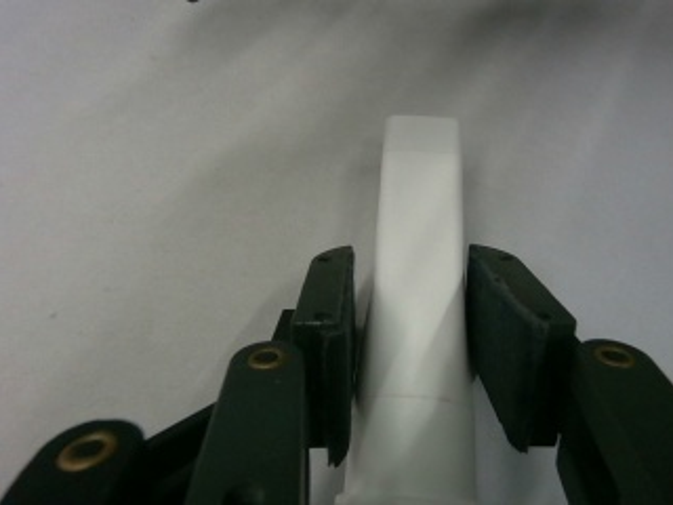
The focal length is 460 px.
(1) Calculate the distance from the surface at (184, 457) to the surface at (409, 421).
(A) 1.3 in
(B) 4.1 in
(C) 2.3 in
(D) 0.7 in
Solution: (A) 1.3 in
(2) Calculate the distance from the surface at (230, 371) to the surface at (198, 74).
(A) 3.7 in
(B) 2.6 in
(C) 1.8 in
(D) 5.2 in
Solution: (D) 5.2 in
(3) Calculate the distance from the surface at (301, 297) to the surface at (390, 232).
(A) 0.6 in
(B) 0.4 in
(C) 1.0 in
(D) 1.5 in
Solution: (C) 1.0 in
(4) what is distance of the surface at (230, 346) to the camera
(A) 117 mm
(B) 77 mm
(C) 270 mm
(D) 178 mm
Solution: (A) 117 mm
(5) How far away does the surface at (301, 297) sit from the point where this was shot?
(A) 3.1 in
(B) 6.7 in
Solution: (A) 3.1 in
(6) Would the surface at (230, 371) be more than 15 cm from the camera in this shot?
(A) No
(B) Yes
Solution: (A) No
